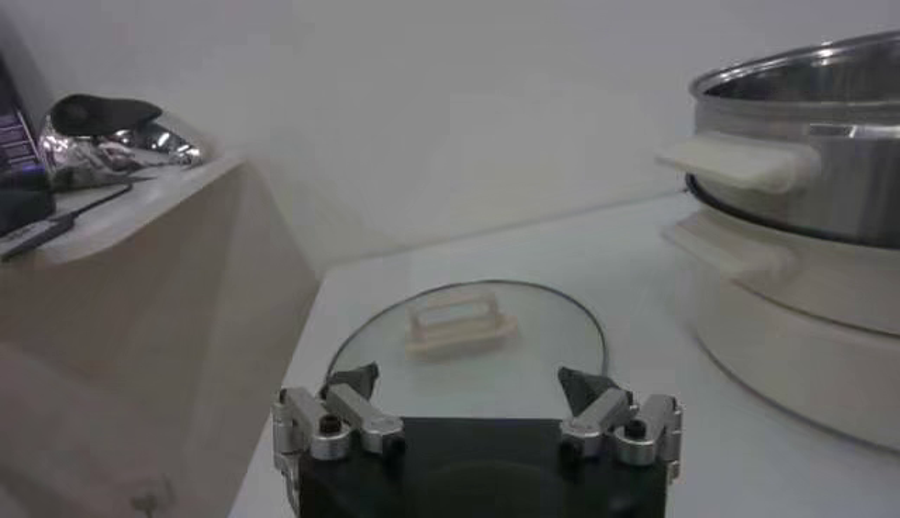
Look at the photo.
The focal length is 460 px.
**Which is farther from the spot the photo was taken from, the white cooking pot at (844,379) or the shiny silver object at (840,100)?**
shiny silver object

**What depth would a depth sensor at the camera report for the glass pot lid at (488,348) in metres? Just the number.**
0.472

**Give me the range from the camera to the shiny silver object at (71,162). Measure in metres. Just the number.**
0.574

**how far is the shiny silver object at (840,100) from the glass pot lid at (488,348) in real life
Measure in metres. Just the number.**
0.387

